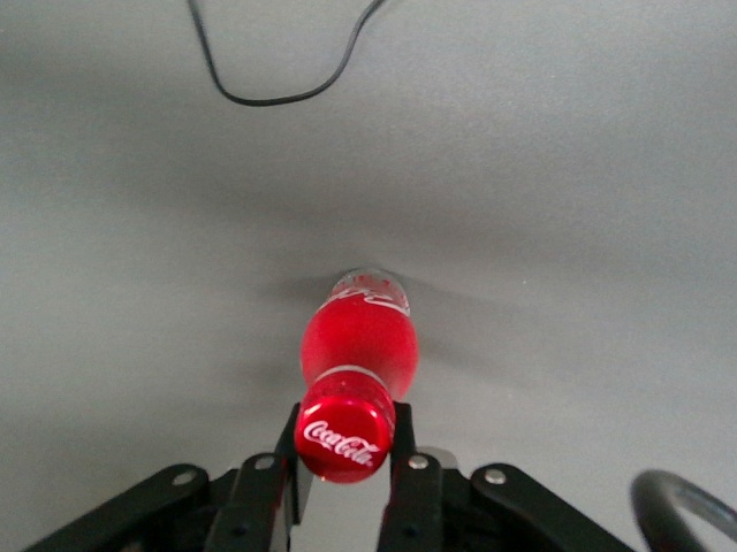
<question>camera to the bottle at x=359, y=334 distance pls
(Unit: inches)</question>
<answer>6.7 inches</answer>
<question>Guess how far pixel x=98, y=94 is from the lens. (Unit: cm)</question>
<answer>27.6 centimeters</answer>
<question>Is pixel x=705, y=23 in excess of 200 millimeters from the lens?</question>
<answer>yes</answer>
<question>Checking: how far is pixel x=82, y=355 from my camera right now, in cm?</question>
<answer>30.2 centimeters</answer>
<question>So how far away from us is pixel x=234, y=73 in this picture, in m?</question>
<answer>0.273 meters</answer>
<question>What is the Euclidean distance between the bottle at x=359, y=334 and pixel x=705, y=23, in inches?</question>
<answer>11.2 inches</answer>
